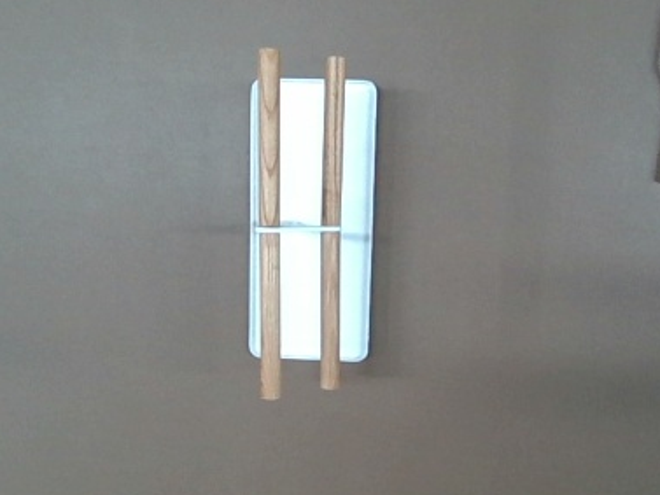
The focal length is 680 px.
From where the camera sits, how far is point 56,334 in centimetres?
62.2

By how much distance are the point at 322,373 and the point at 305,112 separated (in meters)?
0.21

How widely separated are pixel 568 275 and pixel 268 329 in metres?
0.27

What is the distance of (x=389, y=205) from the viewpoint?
589 millimetres

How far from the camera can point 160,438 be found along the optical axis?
62.0 cm

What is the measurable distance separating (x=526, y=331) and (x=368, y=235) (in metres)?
0.16

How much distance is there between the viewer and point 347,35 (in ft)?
1.91

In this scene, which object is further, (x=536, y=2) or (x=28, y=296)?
(x=28, y=296)

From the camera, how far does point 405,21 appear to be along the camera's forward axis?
57.8 cm

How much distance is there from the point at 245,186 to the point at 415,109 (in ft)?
0.52

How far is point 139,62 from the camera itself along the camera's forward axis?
23.61 inches

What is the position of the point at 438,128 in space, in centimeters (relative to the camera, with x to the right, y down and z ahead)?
(9.3, -10.0, 58.1)

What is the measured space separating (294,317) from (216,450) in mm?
167

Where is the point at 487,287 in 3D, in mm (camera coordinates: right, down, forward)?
(138, 35, 586)

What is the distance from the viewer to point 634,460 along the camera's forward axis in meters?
0.58

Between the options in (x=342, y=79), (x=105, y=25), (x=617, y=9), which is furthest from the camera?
(x=105, y=25)

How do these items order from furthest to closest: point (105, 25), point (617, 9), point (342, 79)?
point (105, 25)
point (617, 9)
point (342, 79)

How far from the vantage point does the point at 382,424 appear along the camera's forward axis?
601mm

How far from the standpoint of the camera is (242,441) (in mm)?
614

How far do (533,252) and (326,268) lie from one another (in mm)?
197

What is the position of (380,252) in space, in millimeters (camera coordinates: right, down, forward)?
(45, 5, 592)

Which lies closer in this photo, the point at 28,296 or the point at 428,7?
the point at 428,7
